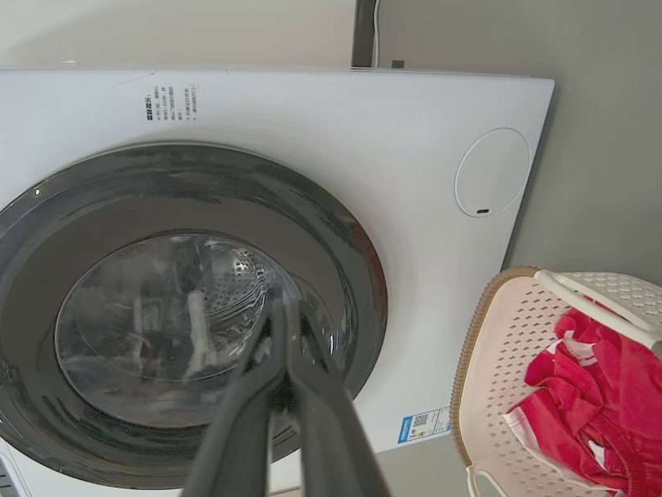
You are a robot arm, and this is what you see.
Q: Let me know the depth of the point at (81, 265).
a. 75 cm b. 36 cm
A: b.
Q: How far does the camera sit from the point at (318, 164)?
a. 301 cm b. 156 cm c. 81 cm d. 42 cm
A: d.
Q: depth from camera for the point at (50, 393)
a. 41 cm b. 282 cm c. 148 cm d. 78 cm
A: a.
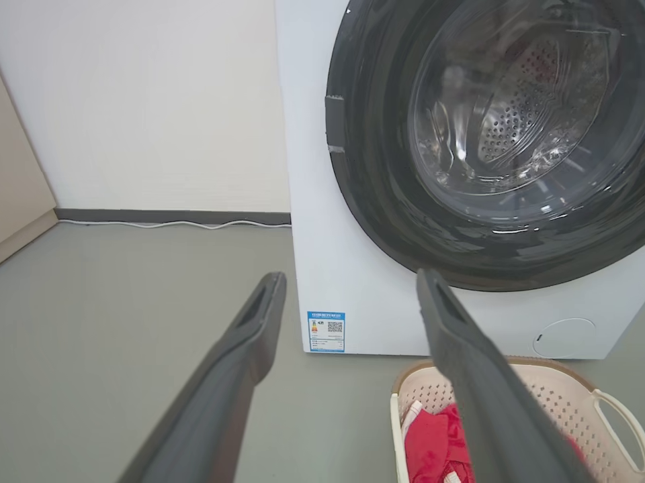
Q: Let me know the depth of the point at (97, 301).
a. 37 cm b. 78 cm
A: b.
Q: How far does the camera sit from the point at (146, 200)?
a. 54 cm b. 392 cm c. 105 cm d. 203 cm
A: c.
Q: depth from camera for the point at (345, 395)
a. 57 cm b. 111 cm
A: a.
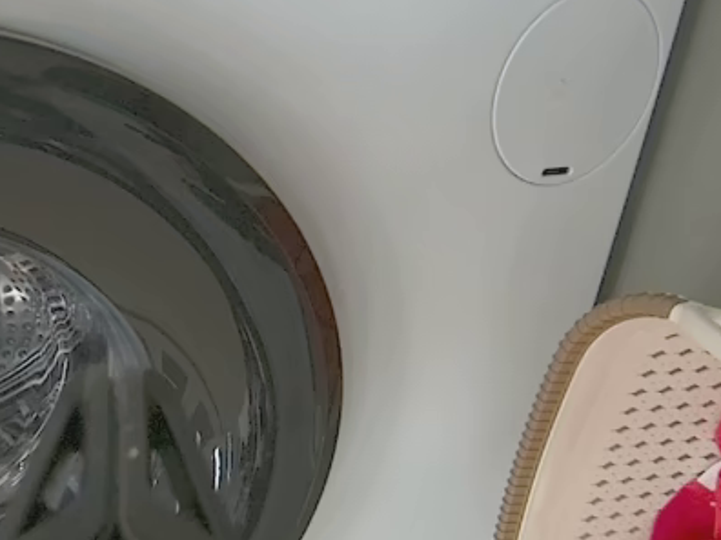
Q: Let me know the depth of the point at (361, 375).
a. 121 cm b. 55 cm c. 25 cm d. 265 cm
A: b.
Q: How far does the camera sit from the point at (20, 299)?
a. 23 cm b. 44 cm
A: b.
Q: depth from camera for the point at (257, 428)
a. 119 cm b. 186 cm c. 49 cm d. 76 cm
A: c.
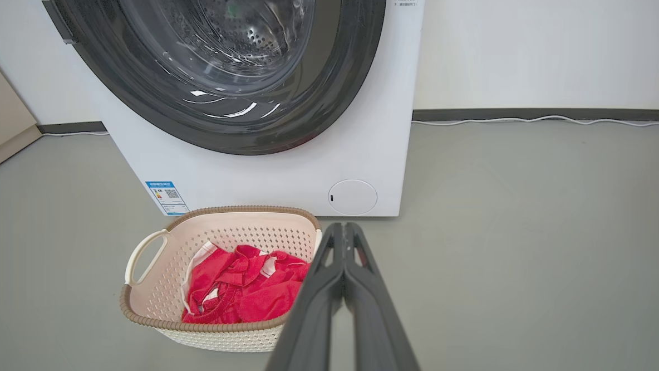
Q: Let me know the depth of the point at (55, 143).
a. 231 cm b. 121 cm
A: b.
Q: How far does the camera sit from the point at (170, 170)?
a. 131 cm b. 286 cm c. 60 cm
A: c.
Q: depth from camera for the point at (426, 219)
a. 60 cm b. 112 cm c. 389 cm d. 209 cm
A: a.
